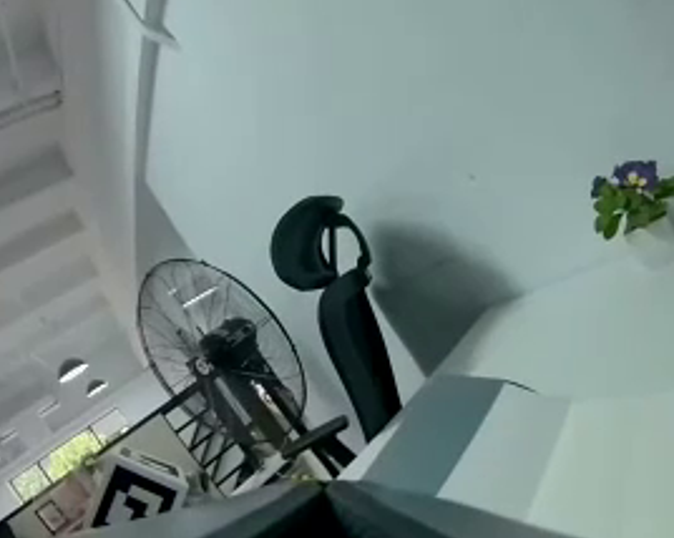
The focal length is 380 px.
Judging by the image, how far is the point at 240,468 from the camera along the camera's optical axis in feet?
9.404

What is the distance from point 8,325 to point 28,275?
0.843 meters

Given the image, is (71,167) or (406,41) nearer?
(406,41)

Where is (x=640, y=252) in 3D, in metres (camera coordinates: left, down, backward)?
(-0.402, -0.024, -0.428)

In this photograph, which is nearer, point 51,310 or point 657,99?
point 657,99

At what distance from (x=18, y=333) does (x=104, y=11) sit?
178.35 inches

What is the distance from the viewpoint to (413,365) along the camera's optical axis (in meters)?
1.075

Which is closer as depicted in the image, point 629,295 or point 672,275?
point 672,275

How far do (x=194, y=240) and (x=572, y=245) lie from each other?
172.6 cm

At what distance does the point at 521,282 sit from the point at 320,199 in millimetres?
423

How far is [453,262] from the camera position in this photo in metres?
0.804

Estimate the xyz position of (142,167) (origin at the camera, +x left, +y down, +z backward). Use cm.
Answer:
(105.8, -56.0, -190.0)

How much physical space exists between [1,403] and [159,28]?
6.219 metres

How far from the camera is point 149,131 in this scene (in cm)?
165.9

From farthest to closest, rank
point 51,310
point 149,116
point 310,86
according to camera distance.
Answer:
point 51,310 → point 149,116 → point 310,86

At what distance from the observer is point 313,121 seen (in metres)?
0.903

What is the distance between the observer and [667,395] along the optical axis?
0.247 meters

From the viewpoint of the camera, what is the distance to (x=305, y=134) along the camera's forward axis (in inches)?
37.19

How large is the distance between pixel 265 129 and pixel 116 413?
5.716 metres

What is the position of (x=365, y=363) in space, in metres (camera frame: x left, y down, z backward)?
(-0.046, 0.150, -0.590)

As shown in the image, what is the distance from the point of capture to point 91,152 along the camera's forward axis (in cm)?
241.7

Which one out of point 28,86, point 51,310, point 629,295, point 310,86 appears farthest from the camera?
point 51,310

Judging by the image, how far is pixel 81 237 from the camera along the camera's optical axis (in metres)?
3.914
